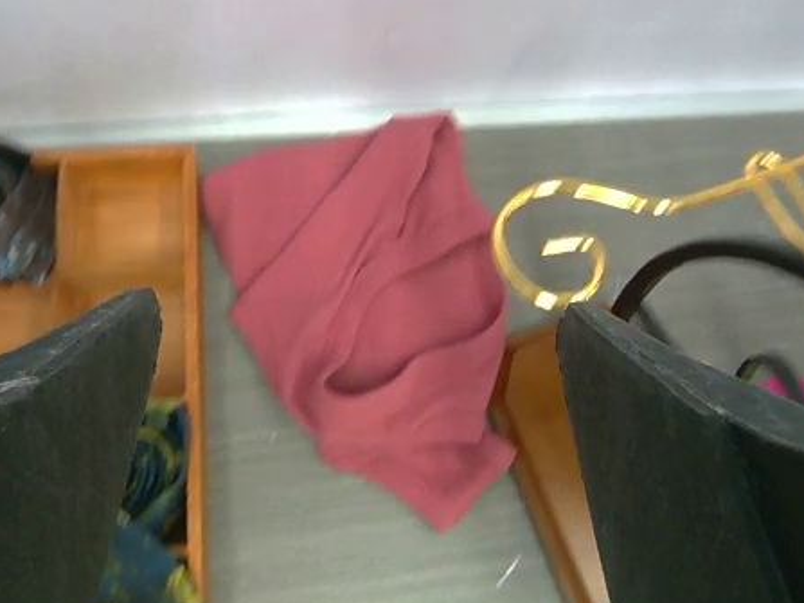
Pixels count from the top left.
**Relative to the orange tray @ (128, 200), is the red cloth @ (353, 240) on the left or the right in the image?**
Right

**Looking at the gripper camera image, is the red cloth @ (353, 240) narrower than 30 cm? Answer yes or no.**
Yes

